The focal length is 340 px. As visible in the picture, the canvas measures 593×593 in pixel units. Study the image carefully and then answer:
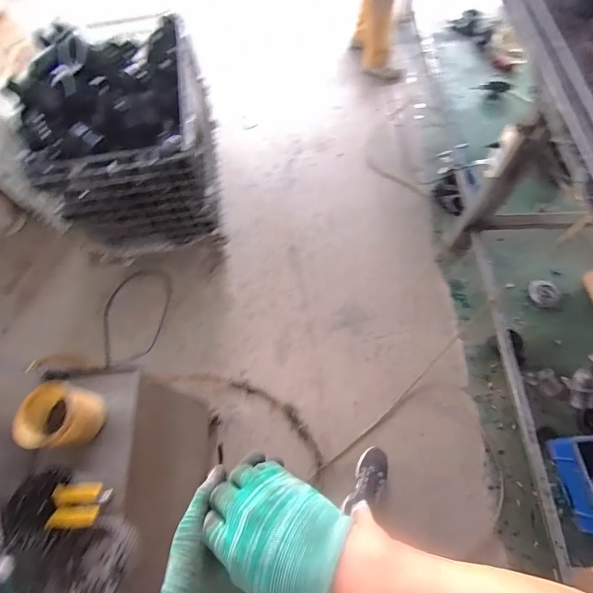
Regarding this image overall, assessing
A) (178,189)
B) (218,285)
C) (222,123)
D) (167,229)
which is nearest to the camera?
(178,189)

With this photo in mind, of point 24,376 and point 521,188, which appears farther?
point 521,188

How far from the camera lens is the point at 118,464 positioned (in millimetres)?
672

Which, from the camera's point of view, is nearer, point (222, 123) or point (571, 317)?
point (571, 317)

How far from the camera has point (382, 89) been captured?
225.0 cm

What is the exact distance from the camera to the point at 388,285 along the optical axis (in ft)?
5.263

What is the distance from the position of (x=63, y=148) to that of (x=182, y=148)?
1.787 feet

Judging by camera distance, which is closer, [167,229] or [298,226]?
[167,229]

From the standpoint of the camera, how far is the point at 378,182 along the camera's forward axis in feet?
6.274

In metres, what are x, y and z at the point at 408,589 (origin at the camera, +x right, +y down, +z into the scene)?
(0.082, 0.213, 0.252)

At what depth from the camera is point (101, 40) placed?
4.195 feet

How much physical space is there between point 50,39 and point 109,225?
696mm

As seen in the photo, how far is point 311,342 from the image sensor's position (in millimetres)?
1464

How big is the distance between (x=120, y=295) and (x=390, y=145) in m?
1.613

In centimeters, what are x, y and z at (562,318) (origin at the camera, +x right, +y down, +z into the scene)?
(114.4, 9.5, 148.4)

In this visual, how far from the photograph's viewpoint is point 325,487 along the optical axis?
1232 mm

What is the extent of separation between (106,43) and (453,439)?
78.61 inches

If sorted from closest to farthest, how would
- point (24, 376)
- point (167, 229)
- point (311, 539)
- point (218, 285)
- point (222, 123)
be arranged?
1. point (311, 539)
2. point (24, 376)
3. point (167, 229)
4. point (218, 285)
5. point (222, 123)

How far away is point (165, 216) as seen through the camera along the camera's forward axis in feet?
4.413

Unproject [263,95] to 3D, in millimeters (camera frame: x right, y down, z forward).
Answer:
(-216, -1301, 2220)

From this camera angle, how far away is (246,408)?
53.91 inches

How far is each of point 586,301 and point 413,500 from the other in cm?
108.7

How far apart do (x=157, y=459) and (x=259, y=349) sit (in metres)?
0.652
